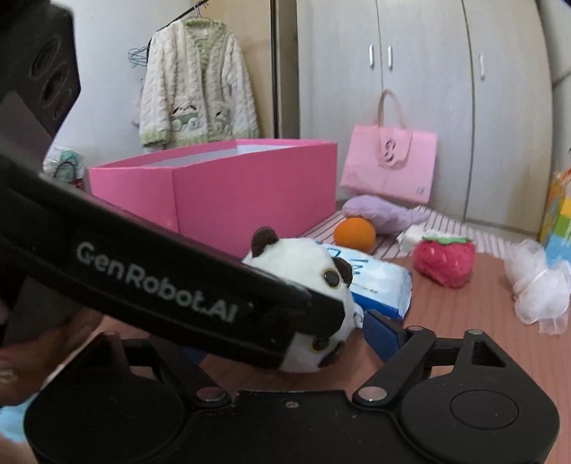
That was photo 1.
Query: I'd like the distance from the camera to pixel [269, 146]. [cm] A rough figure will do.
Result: It's about 46 cm away.
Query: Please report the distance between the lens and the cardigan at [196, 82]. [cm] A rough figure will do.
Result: Close to 101 cm.
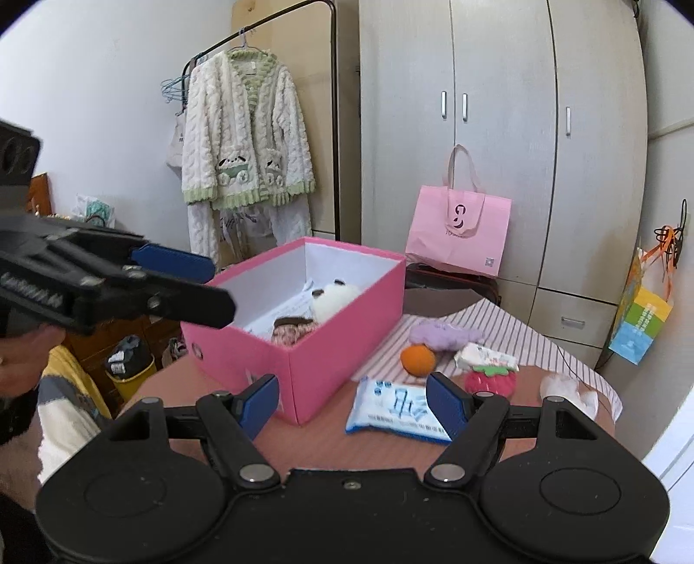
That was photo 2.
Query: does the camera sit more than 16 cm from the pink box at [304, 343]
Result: Yes
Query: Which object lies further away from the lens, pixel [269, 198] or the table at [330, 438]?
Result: Pixel [269, 198] is further.
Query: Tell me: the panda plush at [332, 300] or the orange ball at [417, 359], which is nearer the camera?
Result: Pretty sure it's the orange ball.
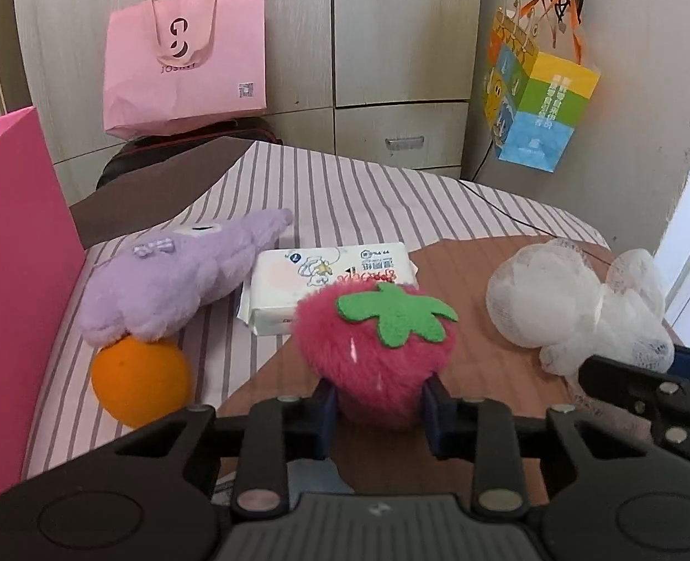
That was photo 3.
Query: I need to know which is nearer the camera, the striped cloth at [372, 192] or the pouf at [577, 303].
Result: Closer: the pouf
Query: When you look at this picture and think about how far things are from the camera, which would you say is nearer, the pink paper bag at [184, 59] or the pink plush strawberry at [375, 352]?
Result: The pink plush strawberry.
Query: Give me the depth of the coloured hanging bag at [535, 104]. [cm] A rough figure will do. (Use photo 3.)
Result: Its depth is about 52 cm.
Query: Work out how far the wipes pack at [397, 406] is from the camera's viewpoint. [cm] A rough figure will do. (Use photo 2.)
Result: Approximately 35 cm.
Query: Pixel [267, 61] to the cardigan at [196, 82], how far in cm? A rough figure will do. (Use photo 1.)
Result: 40 cm
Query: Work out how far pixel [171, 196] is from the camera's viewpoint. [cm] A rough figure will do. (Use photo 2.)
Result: It's about 147 cm away.
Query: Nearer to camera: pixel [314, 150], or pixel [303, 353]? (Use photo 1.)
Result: The closer one is pixel [303, 353].
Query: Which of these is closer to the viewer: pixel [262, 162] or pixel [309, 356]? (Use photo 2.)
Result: The nearer one is pixel [309, 356].
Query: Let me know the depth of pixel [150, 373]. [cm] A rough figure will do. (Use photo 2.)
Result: Pixel [150, 373] sits about 107 cm away.
